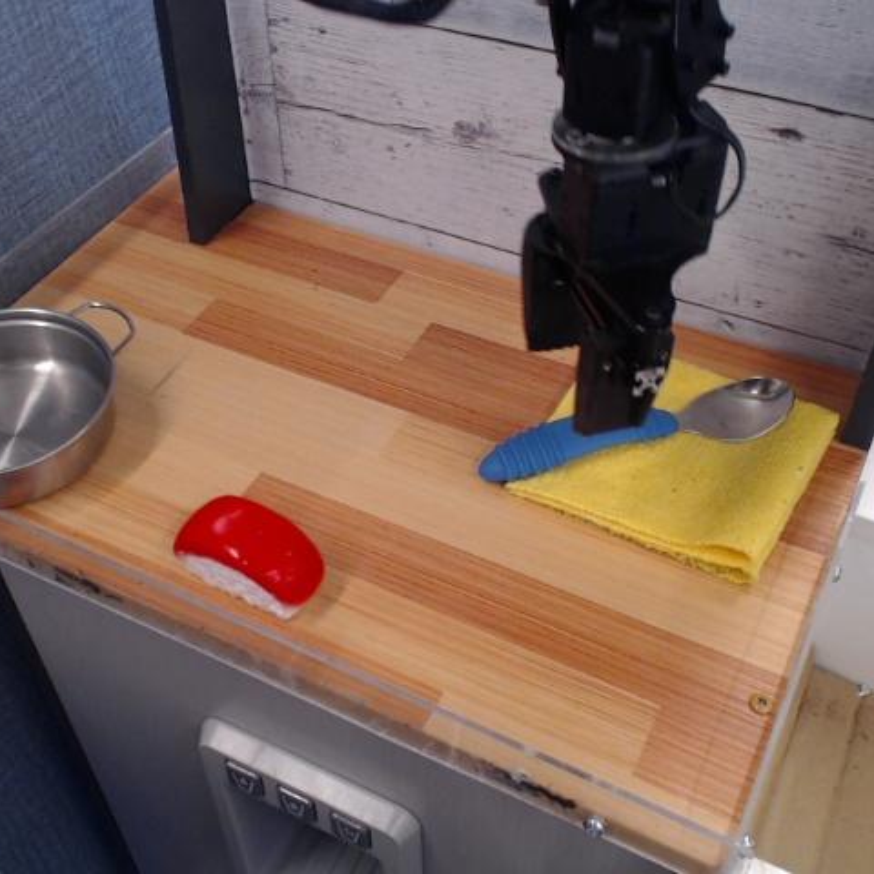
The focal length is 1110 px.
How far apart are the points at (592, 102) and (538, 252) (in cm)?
8.1
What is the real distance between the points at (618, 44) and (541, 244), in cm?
10.1
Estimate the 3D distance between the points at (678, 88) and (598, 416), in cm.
11.4
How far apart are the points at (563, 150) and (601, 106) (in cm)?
1.8
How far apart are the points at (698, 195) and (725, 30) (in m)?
0.05
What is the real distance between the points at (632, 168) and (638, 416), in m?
0.10
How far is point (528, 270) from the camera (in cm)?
42.7
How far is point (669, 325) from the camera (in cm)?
35.0
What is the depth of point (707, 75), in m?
0.34
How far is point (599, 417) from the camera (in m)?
0.39
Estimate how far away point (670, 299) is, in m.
0.36
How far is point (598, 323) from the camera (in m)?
0.39
